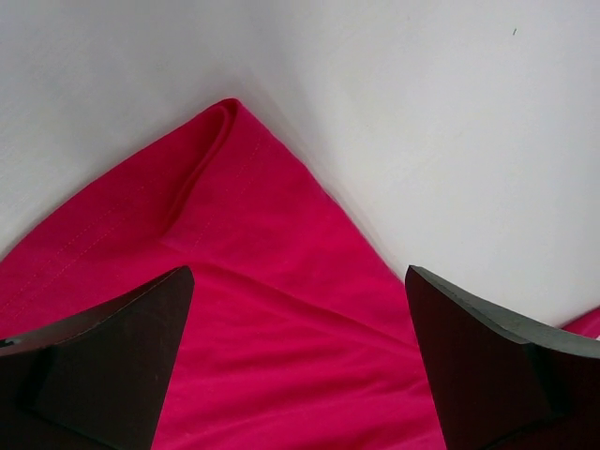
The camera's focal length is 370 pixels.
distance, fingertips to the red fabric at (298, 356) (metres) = 0.124
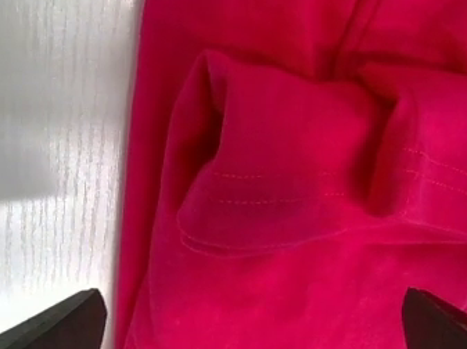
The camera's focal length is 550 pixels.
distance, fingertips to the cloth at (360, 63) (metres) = 0.092
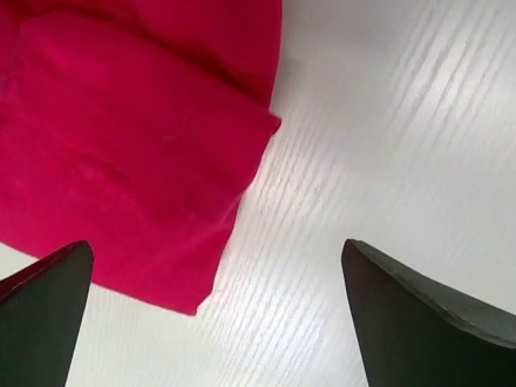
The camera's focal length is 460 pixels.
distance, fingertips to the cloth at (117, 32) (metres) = 0.128
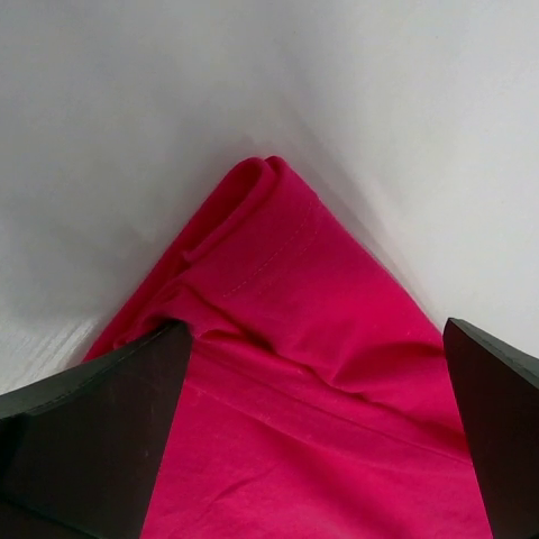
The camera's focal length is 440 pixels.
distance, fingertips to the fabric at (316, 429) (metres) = 0.074
